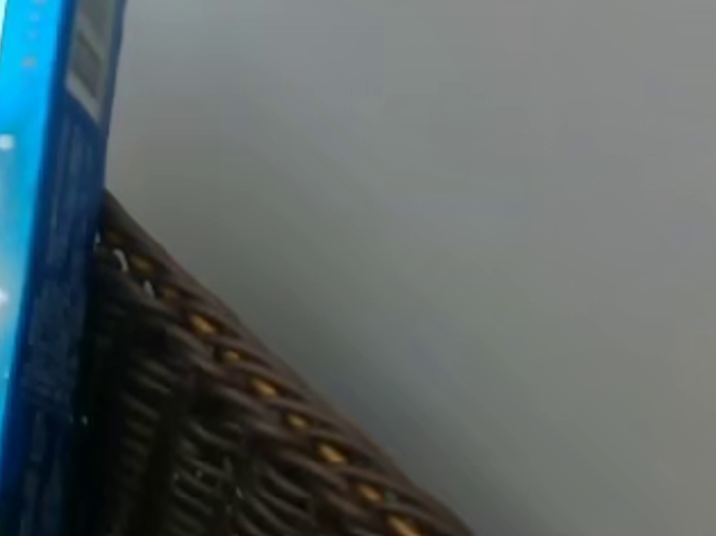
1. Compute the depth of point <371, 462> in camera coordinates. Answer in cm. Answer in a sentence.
I'd say 27.0 cm.
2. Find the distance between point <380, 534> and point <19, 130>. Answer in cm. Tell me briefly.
Approximately 10.2 cm.
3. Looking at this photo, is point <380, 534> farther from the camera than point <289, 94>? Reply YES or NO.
NO
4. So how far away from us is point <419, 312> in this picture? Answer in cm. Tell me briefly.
Depth: 32.5 cm.
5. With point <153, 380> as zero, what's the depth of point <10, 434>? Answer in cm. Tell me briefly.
Something like -4.4 cm.
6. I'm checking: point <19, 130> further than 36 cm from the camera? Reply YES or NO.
NO
